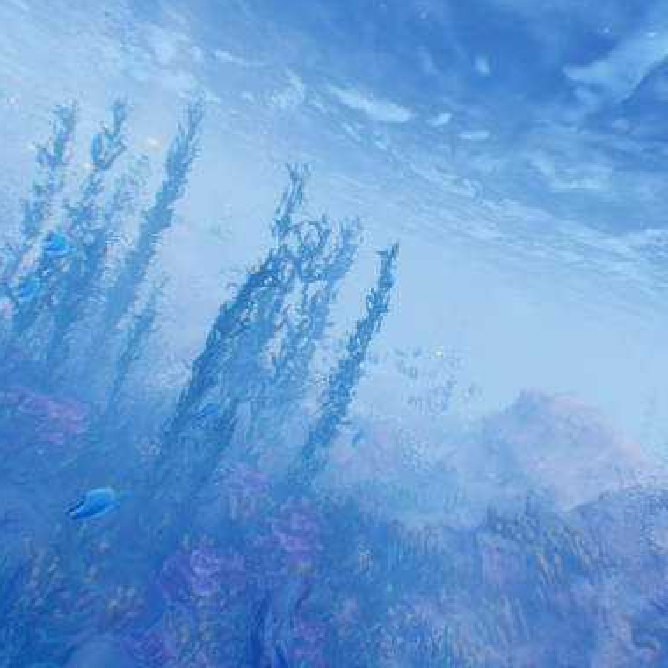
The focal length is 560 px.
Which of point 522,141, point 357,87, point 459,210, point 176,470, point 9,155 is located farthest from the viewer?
point 9,155

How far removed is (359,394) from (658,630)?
2745 cm

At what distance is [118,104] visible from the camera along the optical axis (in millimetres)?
14655

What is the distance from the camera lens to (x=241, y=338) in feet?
51.3

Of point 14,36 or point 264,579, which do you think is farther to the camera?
point 14,36

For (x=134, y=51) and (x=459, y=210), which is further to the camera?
(x=459, y=210)

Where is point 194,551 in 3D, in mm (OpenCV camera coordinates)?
(-2318, 3714, 10845)

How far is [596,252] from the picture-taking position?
26.7 metres

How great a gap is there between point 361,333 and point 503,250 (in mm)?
25982

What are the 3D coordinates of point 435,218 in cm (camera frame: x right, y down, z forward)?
(681, -770, 3572)

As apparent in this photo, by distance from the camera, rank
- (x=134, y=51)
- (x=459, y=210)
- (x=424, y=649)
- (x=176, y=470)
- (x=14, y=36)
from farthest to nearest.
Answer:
(x=14, y=36) > (x=459, y=210) > (x=134, y=51) > (x=176, y=470) > (x=424, y=649)

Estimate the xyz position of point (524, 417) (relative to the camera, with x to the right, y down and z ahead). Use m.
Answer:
(7.83, 3.27, 22.30)

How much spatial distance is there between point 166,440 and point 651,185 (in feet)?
50.5

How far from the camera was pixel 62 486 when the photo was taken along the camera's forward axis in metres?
12.2

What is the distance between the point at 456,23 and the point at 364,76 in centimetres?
590

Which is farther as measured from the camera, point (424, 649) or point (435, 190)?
point (435, 190)

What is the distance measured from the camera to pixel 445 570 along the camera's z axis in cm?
1330

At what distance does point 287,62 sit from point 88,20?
11317mm

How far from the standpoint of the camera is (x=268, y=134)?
1267 inches

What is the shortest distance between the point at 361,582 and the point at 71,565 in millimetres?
5315

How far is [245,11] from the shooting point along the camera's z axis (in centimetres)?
1685

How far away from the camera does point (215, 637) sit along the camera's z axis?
10.6 m

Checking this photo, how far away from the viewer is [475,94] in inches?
604
